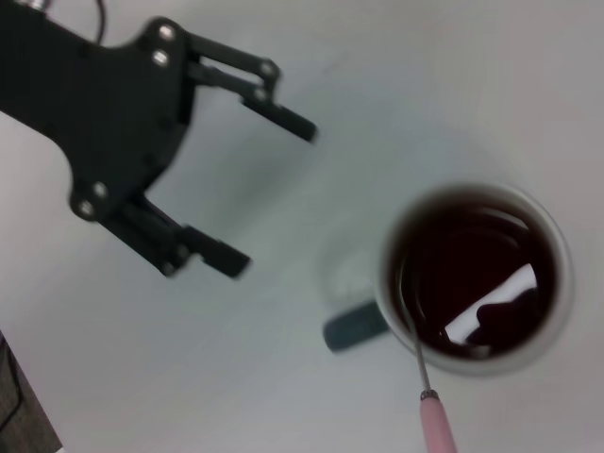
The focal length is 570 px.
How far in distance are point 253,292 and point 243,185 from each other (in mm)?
69

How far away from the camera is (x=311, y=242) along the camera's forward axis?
0.35 metres

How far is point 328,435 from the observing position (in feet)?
1.08

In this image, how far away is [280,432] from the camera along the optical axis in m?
0.34

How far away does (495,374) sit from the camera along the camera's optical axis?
0.23 m

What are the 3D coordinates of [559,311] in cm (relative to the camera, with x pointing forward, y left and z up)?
(22.7, -9.9, -3.3)

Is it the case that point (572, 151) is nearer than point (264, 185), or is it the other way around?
point (572, 151)

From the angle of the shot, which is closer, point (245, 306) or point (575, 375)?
point (575, 375)

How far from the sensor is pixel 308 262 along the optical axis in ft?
1.15

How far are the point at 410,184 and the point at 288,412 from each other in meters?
0.15

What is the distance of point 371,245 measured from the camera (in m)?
0.34

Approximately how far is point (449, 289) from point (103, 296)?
229 millimetres

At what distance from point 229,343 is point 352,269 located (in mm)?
90

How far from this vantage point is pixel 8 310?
1.331ft

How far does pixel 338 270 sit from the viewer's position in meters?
0.34

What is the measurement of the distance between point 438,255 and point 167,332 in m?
0.18

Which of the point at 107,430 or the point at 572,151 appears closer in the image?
the point at 572,151

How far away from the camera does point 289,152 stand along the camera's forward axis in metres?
0.36

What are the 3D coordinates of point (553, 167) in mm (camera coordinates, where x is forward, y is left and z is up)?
(316, -134, 33)

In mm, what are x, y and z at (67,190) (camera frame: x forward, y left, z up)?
(408, 171, 27)

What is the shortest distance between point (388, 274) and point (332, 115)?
14.1cm
